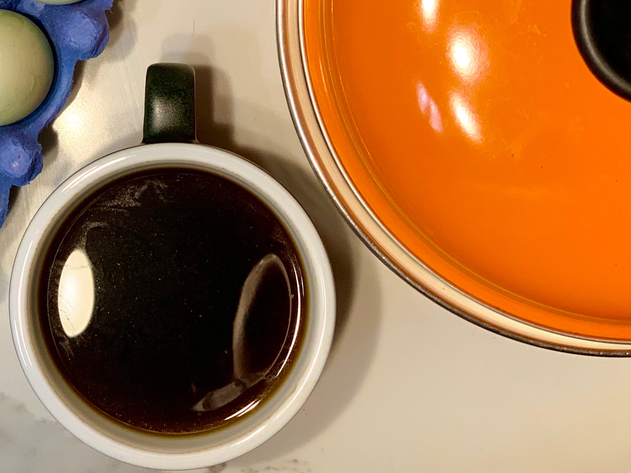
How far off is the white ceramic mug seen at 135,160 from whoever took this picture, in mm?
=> 354 mm
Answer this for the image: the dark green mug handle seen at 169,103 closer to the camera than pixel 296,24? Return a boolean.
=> False
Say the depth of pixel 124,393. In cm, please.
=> 37.3 cm
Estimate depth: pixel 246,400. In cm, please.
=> 37.3 cm
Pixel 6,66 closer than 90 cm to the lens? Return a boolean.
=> True
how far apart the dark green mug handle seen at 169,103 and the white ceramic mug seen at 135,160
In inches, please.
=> 0.8 in
